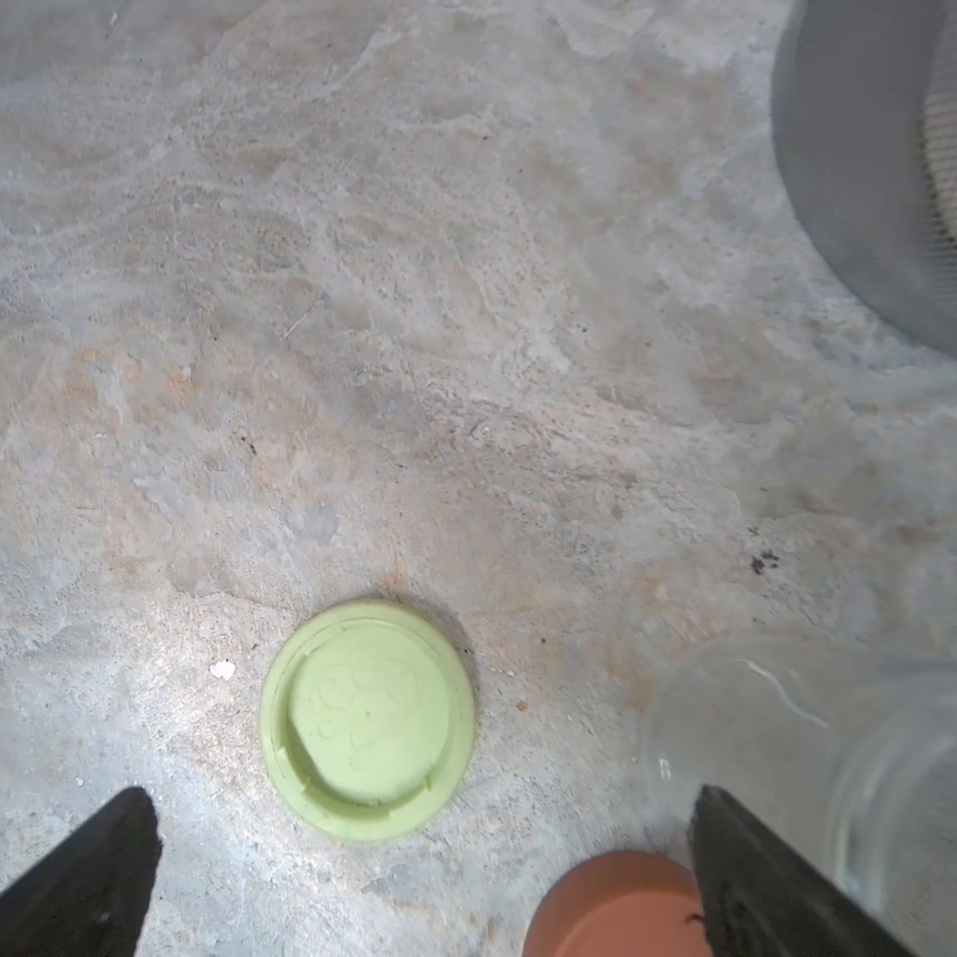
If things can only be pushed leftward in the camera's view, which of the pale green lid at pixel (367, 720) or the rust-red lid at pixel (610, 907) should be pushed to widen the gap between them?
=> The pale green lid
If the rust-red lid at pixel (610, 907)'s image x-coordinate (increasing rightward) were mistakenly reported using the pale green lid at pixel (367, 720)'s, would the value be too large or too small?
=> Too small
Tearing strips off a print of this image starting at its bottom, which of the rust-red lid at pixel (610, 907) or the pale green lid at pixel (367, 720) is torn away first?
=> The rust-red lid
